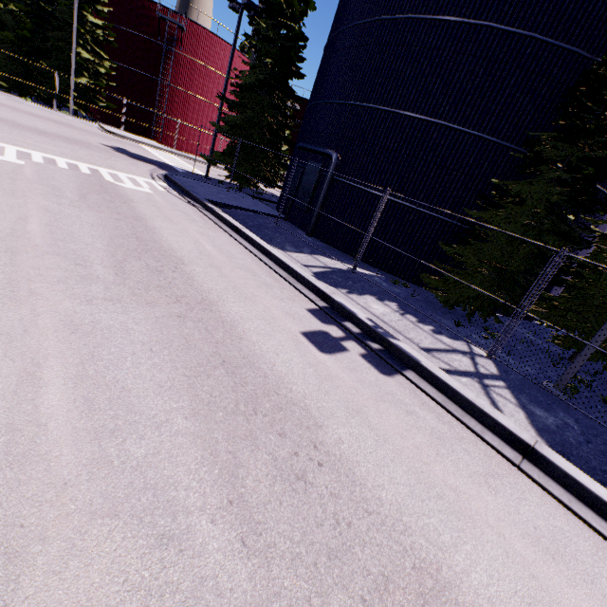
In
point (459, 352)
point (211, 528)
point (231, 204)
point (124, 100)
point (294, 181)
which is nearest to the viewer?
point (211, 528)

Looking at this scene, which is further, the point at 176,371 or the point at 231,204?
the point at 231,204

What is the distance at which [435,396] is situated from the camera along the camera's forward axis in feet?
18.0

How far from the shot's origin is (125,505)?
2432 mm

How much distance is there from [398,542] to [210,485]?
1898mm

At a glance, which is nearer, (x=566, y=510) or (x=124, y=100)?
(x=566, y=510)

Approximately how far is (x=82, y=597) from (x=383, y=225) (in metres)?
13.4

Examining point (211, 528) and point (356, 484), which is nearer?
point (211, 528)

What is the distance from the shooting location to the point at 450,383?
224 inches

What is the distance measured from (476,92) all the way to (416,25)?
3.53 m

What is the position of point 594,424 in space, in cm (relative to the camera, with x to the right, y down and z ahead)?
(644, 268, 672)

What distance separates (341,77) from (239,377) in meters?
15.3

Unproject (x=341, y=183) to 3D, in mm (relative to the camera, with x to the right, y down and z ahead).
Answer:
(1779, -5556, 14055)

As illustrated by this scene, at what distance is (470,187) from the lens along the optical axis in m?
11.9

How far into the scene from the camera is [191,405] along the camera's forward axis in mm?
3539

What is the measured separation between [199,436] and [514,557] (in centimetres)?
358

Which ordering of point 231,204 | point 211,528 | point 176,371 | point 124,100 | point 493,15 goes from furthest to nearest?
point 124,100 > point 231,204 > point 493,15 > point 176,371 > point 211,528

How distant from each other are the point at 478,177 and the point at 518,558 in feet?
40.1

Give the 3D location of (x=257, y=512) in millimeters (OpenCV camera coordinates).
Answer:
(-414, 1881, 2730)

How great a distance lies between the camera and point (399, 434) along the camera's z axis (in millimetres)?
4340

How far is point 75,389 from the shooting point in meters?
3.21

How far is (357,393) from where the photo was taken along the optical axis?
16.0ft

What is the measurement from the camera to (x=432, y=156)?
11938 mm
